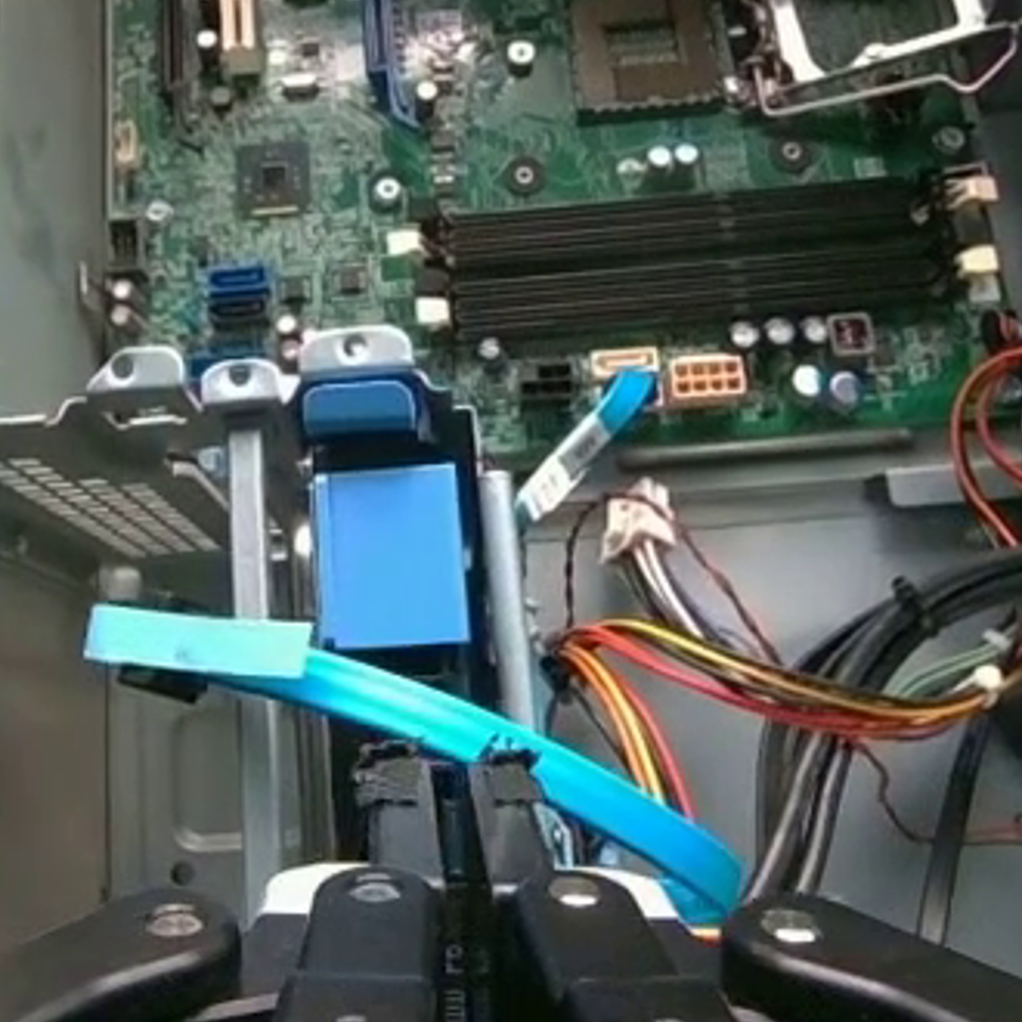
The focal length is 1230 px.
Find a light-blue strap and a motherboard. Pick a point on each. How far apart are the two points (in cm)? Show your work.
Light-blue strap: pixel (270, 661), depth ≈ 16.8 cm
Motherboard: pixel (512, 13), depth ≈ 36.4 cm
Gap in the image plane ≈ 15.7 cm
Depth gap = 36.4 - 16.8 = 19.6 cm
Straight-line distance = √(gap in the image plane² + depth gap²) = √(15.7² + 19.6²) = 25.1 cm
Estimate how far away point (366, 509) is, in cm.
18.3
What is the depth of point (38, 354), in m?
0.29
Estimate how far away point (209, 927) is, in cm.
10.5
